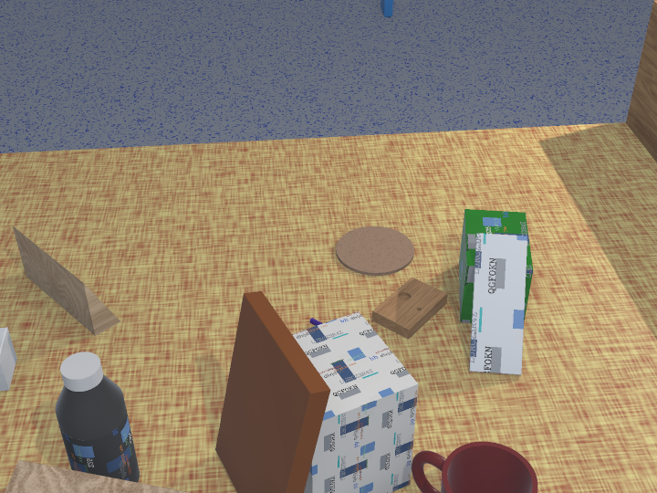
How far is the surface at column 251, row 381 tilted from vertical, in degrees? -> 13
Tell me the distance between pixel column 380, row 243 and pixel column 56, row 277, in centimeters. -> 36.3
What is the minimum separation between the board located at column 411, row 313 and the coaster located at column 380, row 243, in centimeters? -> 2.9
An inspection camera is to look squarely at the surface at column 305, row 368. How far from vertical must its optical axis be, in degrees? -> 13
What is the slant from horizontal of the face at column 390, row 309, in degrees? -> 0
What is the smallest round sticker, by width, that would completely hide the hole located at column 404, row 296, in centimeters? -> 1.3
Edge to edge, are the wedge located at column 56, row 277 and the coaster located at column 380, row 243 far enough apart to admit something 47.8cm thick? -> No.
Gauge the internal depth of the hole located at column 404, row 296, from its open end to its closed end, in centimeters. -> 0.4
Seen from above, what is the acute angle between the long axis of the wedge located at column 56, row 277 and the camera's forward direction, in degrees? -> 45
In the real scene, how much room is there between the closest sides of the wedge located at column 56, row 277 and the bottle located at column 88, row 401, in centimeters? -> 16.1
